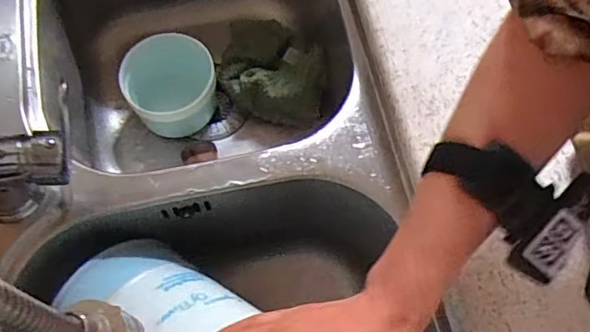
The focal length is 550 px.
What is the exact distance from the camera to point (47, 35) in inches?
20.92

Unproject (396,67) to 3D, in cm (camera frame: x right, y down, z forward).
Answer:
(8.7, -8.4, 47.8)

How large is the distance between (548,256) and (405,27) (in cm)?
24.3

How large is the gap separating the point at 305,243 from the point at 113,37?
35.6cm

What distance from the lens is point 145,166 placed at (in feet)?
2.062

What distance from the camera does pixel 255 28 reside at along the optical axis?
28.32 inches

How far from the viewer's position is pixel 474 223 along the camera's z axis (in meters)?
0.336

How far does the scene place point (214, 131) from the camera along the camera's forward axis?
0.662 m

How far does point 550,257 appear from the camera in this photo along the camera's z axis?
0.334 metres

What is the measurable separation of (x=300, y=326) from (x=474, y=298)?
13.5 cm

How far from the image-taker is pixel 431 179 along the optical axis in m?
0.354

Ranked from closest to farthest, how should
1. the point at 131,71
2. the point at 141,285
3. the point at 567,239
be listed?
the point at 567,239
the point at 141,285
the point at 131,71

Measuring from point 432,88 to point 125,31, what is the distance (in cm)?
40.9

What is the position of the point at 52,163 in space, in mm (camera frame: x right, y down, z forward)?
(-181, -2, 397)

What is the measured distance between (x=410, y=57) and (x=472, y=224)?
0.195m

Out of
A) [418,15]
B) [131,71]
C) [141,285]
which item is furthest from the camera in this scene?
[131,71]

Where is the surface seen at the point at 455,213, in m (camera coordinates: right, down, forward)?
(0.096, 0.029, 0.335)

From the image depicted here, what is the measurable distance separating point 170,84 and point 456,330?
40.9 centimetres

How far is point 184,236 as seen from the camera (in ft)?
1.937

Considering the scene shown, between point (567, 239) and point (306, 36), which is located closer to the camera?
point (567, 239)

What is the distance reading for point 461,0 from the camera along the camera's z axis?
50.5 centimetres

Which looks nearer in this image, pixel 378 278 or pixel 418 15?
pixel 378 278
